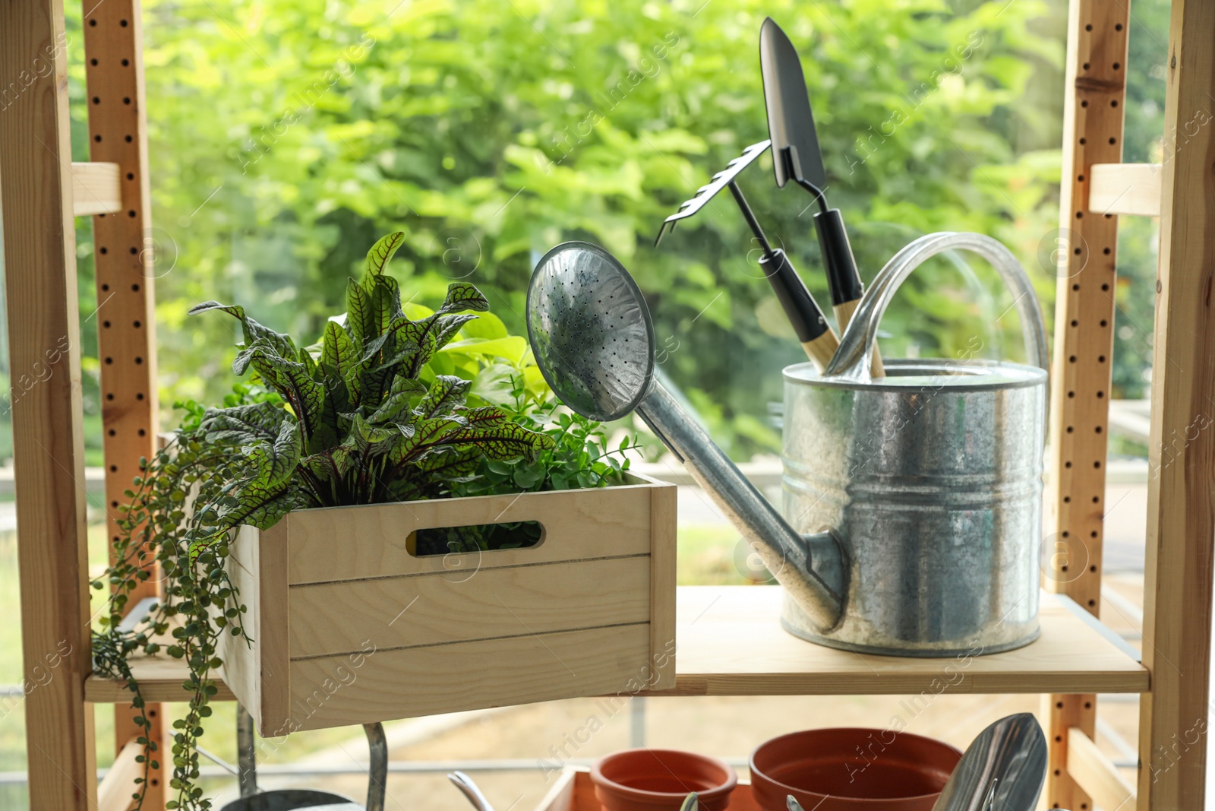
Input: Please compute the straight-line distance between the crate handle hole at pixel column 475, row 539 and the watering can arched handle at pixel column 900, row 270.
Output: I get 37.7 centimeters.
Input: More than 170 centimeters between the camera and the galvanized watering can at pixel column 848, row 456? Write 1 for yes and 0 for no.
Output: 0
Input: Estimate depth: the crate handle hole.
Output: Its depth is about 109.4 centimeters.
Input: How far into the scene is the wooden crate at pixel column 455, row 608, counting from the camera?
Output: Roughly 106.9 centimeters from the viewpoint.
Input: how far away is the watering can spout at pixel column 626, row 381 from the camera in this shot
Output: It's 107.0 centimeters away.
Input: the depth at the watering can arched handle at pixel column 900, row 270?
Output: It's roughly 117.3 centimeters from the lens.
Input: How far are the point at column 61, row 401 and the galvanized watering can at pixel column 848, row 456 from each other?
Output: ~58.8 centimeters
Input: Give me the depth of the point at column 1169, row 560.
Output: The point at column 1169, row 560 sits about 120.6 centimeters away.
